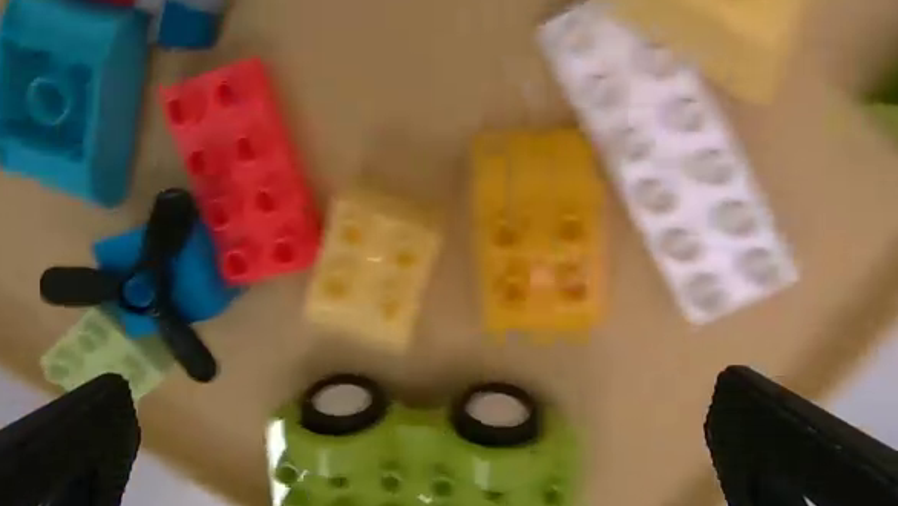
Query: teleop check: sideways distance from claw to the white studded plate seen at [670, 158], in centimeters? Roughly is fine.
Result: right 7 cm
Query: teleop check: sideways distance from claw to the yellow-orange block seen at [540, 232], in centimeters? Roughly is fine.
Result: right 3 cm
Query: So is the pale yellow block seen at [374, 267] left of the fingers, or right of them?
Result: left
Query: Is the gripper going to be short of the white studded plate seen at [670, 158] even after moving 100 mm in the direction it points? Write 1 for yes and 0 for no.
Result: 0
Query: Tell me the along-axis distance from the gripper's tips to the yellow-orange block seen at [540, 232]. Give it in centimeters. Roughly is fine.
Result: 7 cm
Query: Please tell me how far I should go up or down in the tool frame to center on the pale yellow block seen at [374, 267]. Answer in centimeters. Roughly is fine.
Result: down 2 cm
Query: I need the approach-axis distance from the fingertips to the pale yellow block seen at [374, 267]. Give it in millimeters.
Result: 70 mm
